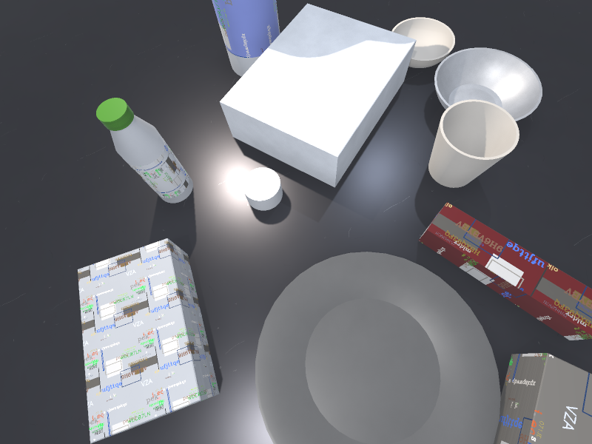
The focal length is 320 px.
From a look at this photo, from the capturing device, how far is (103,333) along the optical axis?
314mm

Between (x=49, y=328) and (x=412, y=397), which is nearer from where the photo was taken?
(x=412, y=397)

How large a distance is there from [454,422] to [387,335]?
97mm

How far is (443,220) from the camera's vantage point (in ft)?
1.193

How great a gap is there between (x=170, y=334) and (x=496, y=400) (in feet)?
1.055

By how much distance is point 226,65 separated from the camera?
0.537 metres

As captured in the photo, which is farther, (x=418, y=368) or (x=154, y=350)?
(x=418, y=368)

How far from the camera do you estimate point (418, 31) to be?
51.8cm

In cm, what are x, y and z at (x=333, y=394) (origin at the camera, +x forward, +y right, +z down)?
(33.0, 3.9, 17.9)

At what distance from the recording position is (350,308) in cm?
36.3

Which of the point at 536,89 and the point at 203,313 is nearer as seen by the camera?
the point at 203,313

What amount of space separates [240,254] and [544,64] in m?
0.545

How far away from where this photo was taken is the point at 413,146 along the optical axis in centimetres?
44.9

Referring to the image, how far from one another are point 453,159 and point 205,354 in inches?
13.70

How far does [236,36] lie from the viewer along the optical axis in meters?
0.455

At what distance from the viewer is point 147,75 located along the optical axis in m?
0.540

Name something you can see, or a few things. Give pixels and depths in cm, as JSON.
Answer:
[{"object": "box", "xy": [142, 339], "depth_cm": 30.9}, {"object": "bottle", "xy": [145, 151], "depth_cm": 34.0}, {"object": "plate", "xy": [375, 358], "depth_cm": 34.1}, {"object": "bowl", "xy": [428, 40], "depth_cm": 51.8}]

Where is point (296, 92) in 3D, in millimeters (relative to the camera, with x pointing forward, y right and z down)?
(407, 0, -165)
